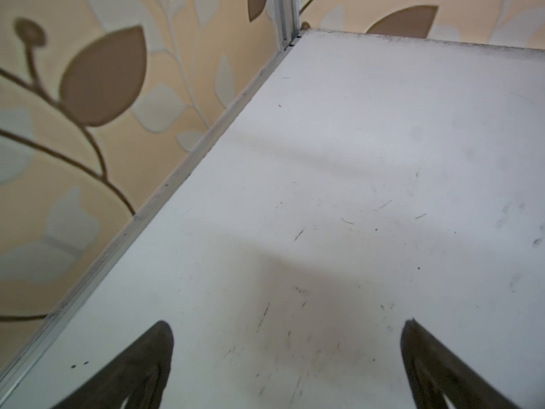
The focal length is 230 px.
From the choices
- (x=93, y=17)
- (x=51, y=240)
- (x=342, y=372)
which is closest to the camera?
(x=342, y=372)

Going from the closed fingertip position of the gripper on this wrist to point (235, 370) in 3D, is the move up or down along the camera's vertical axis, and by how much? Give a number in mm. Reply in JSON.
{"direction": "down", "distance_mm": 56}

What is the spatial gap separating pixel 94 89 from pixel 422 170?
0.325 metres

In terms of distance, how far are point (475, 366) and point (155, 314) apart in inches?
8.96

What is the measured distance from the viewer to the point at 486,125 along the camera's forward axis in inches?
8.75

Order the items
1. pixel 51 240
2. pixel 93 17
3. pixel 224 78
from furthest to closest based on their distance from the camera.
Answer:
pixel 224 78, pixel 51 240, pixel 93 17

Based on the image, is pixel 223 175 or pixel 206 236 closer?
pixel 206 236

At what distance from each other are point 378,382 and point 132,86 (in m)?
0.337

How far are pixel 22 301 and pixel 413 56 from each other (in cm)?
52.4

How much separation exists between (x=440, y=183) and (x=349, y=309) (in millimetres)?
138

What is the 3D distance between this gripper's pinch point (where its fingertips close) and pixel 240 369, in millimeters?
90

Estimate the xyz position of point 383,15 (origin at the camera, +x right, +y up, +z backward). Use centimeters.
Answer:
(18.0, 28.6, -35.7)

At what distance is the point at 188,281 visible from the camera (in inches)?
7.89

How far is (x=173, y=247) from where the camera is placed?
0.723 ft

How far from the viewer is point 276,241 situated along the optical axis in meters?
0.203

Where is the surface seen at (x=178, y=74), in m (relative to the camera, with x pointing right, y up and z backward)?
(-0.119, 0.155, -0.301)

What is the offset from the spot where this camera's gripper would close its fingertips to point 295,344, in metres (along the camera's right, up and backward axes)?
(0.010, -0.041, -0.066)

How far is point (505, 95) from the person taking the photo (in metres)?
0.239

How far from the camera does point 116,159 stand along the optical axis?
270 millimetres

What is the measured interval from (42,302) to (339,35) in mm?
508

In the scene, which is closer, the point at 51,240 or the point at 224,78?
the point at 51,240

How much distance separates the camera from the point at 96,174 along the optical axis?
258 millimetres

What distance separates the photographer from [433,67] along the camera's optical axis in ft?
0.939

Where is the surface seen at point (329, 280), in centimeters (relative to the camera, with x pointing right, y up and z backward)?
(4.6, -5.6, -17.7)

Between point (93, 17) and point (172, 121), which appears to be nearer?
point (93, 17)

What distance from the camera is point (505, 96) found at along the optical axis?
23.7cm

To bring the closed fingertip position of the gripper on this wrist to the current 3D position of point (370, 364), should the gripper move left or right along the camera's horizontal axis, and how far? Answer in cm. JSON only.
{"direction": "right", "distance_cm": 5.8}
